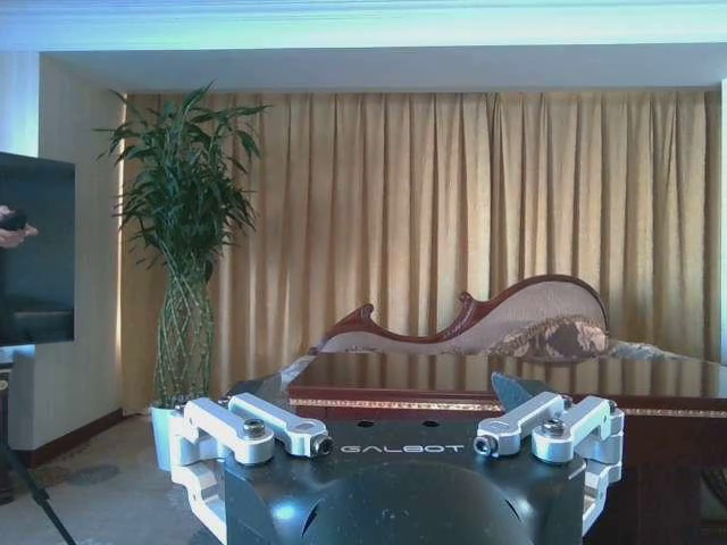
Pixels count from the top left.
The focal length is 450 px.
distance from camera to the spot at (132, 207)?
95.9in.
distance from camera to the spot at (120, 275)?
125.7in.
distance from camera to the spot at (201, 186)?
96.2in.
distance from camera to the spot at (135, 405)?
126.6in.
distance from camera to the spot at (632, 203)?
122.3in.
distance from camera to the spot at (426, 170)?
123.6in.
